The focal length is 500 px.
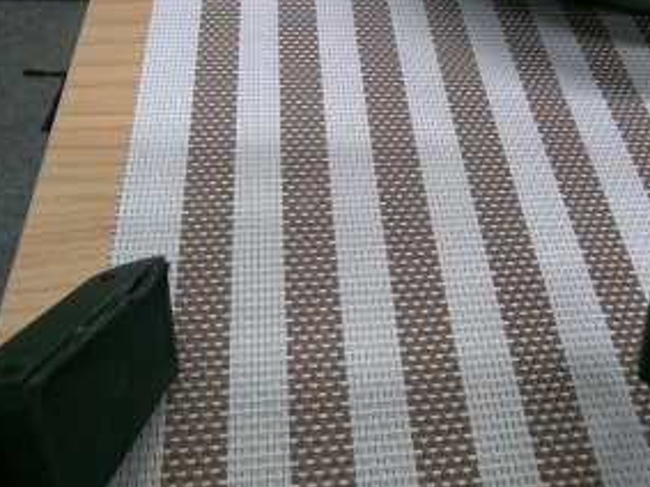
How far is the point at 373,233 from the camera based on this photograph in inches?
4.47

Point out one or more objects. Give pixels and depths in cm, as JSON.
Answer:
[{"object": "placemat", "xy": [391, 205], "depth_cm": 11.7}]

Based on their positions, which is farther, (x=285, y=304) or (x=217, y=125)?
(x=217, y=125)

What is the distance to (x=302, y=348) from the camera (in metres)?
0.100

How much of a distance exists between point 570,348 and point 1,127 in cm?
109.4

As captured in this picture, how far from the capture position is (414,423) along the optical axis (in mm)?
93

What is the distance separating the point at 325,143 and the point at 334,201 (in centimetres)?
1.8

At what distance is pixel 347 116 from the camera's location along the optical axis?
0.131 metres

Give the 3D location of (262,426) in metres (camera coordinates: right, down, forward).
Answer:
(-0.011, 0.034, 0.093)

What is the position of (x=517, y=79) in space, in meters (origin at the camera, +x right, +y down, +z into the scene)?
(0.055, -0.047, 0.138)

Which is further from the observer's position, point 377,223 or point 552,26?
point 552,26

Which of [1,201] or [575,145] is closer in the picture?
[575,145]

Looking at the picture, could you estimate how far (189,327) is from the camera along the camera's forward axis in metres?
0.103

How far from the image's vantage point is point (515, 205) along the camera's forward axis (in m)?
0.117

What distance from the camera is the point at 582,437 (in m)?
0.091

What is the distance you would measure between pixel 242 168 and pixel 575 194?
82 mm

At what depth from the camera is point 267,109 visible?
132mm

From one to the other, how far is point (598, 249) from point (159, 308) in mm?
95
